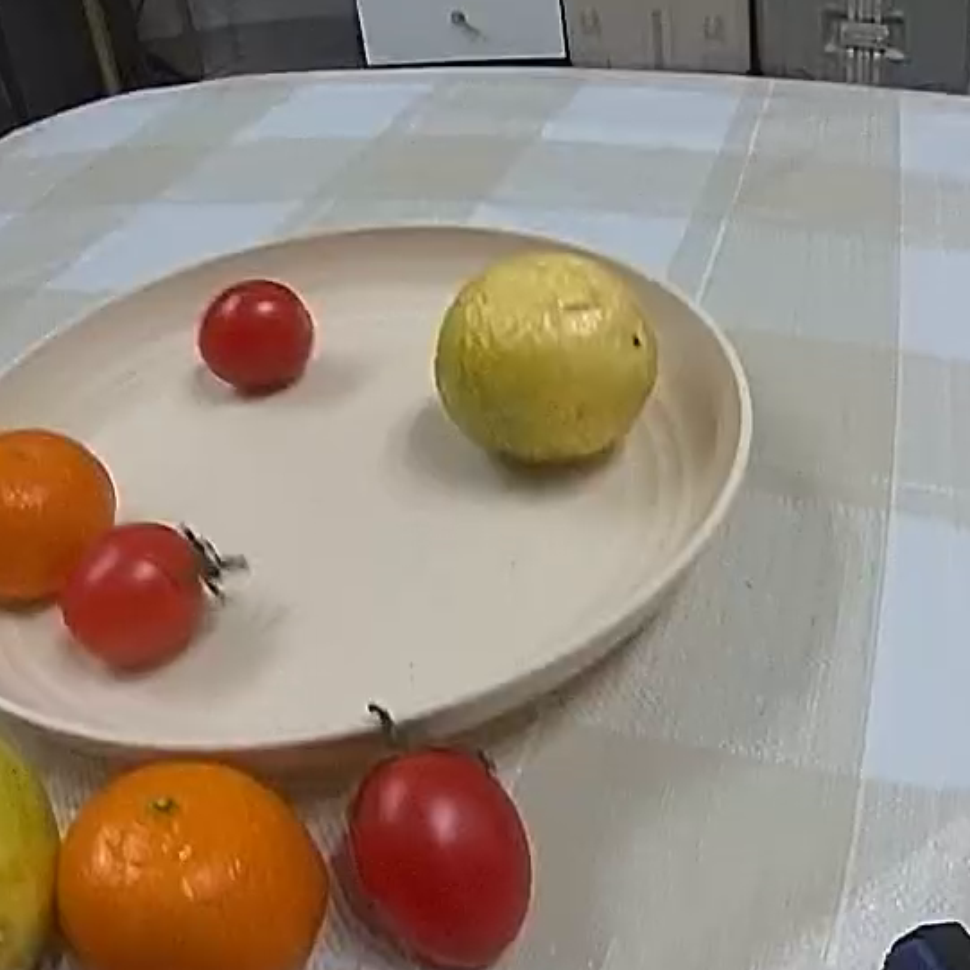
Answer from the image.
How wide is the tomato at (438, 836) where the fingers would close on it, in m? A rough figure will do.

0.03 m

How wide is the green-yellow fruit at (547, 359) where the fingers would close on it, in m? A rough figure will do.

0.05 m

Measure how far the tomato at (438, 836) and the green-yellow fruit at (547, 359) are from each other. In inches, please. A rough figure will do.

5 in

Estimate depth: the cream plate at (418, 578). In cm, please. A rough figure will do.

26 cm

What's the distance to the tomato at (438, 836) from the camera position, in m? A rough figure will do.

0.18 m

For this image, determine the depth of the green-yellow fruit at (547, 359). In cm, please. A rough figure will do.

25 cm

